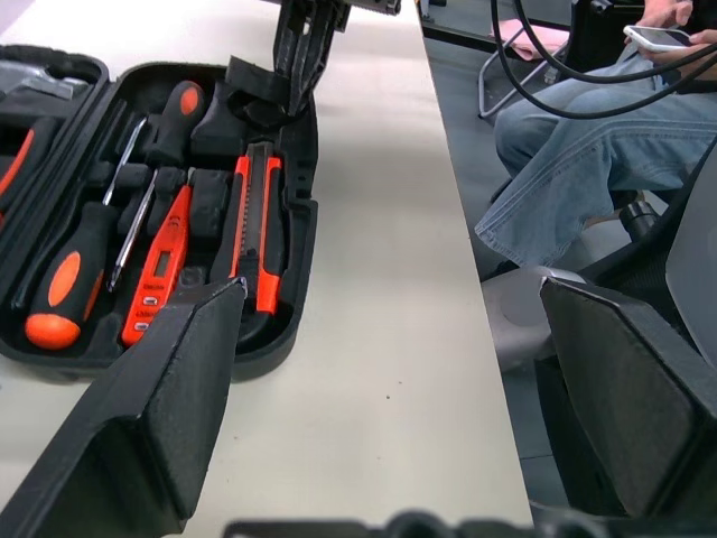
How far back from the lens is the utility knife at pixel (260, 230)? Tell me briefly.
Roughly 24.3 cm.

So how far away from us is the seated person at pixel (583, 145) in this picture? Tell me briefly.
The camera is 77.3 cm from the seated person at pixel (583, 145).

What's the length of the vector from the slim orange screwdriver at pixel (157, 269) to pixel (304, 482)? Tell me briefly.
Looks like 12.4 cm.

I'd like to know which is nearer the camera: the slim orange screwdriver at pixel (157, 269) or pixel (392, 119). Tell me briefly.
The slim orange screwdriver at pixel (157, 269) is closer to the camera.

